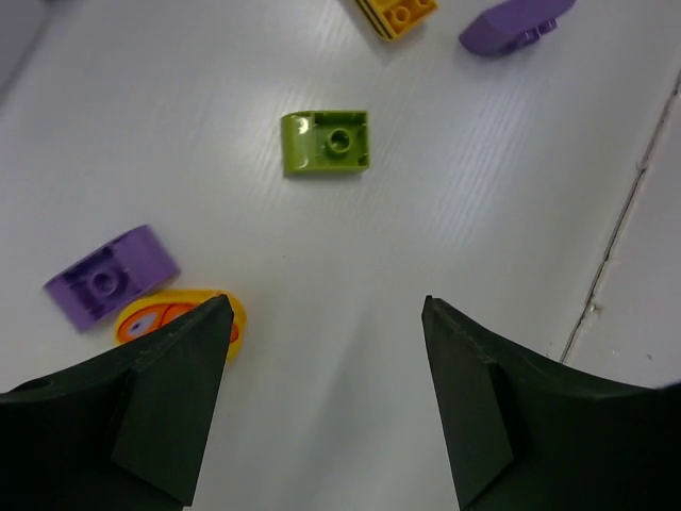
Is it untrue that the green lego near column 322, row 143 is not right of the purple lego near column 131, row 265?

yes

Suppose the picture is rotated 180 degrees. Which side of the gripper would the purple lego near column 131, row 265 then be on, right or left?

right

